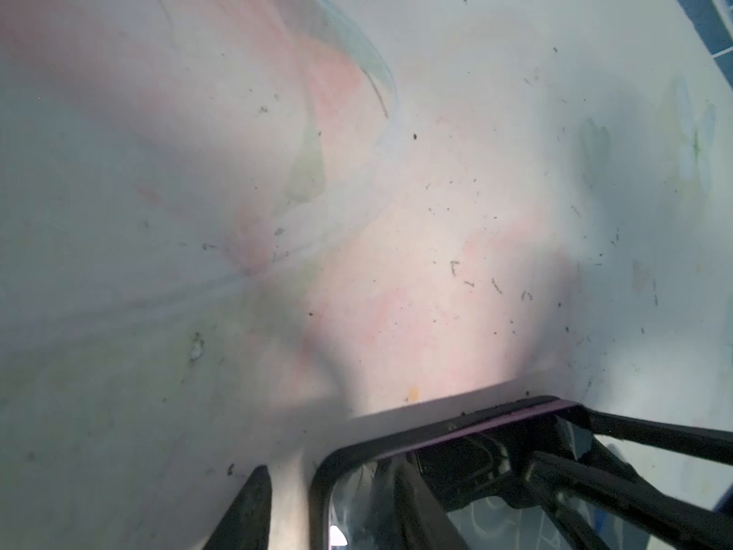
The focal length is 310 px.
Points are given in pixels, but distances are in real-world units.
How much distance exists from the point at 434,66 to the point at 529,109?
67 mm

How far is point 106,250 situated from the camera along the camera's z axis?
0.07 meters

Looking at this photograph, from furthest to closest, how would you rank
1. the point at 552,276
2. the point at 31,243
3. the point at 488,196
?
the point at 552,276 > the point at 488,196 > the point at 31,243

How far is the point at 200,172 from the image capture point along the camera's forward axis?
0.08m

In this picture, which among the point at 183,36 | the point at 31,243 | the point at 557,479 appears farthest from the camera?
the point at 557,479

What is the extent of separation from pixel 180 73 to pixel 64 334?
70 mm

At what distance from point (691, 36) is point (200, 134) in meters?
0.41

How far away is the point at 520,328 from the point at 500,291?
2.5cm

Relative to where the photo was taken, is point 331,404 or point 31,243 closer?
point 31,243

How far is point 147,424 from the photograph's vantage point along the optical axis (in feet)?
0.24

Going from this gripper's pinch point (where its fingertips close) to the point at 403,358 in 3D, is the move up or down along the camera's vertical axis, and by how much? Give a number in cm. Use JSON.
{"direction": "up", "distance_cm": 2.7}

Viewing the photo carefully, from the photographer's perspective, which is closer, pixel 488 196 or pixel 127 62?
pixel 127 62

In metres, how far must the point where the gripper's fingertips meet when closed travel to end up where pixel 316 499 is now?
0.01

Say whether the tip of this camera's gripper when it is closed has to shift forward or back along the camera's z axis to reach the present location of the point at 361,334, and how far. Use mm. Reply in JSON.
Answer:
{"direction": "forward", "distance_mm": 23}

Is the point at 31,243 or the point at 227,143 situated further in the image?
the point at 227,143

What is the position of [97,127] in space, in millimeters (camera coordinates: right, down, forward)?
(-67, -34, 72)

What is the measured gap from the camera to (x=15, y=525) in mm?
57

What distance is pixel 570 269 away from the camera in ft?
0.65

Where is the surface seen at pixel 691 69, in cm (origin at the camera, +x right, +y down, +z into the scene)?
(27.0, -16.0, 31.1)

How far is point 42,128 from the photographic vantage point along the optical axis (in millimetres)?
66

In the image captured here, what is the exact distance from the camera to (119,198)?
0.07 m

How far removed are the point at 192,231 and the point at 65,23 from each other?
0.168ft

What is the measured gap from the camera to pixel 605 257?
22.2 cm

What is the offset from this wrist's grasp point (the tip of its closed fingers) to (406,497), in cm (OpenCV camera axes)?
(2.2, -0.5, -1.2)

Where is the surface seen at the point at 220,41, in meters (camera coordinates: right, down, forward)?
(-0.043, -0.063, 0.090)

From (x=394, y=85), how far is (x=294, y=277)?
3.20 inches

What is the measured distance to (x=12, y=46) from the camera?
64 mm
